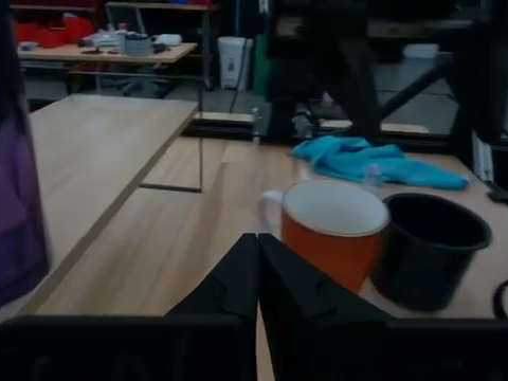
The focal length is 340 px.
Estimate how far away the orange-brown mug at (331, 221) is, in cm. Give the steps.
Real size ≈ 9.7 cm
Endpoints: (285, 191), (378, 253)
Apparent size = √((378 - 285)² + (253 - 191)²) = 112 px
Depth = focal length · real size / apparent size = 340 · 9.7 / 112 = 29.4 cm
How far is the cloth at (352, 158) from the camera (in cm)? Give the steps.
Real size ≈ 27.2 cm
Endpoints: (293, 154), (436, 166)
Apparent size = √((436 - 293)² + (166 - 154)²) = 144 px
Depth = focal length · real size / apparent size = 340 · 27.2 / 144 = 64.2 cm
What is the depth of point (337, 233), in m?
0.274
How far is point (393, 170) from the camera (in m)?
0.612
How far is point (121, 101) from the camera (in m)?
0.492
